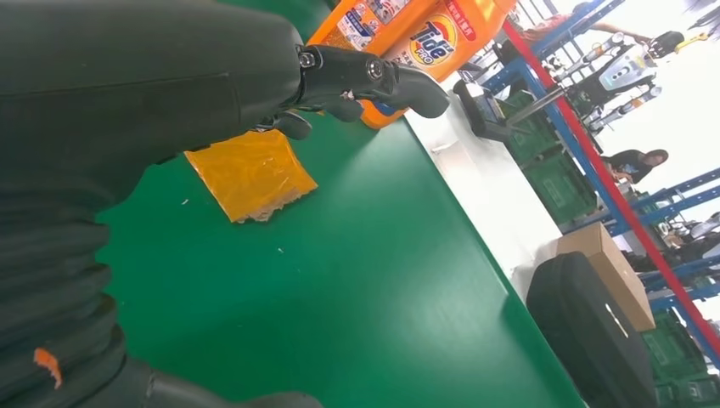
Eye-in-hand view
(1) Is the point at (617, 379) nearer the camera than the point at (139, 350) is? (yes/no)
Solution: No.
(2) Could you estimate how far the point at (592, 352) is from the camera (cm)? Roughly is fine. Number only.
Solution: 63
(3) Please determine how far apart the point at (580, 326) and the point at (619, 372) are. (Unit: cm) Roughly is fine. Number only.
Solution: 10
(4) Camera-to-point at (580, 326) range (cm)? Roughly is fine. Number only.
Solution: 64
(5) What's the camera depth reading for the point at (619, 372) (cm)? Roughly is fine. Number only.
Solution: 63
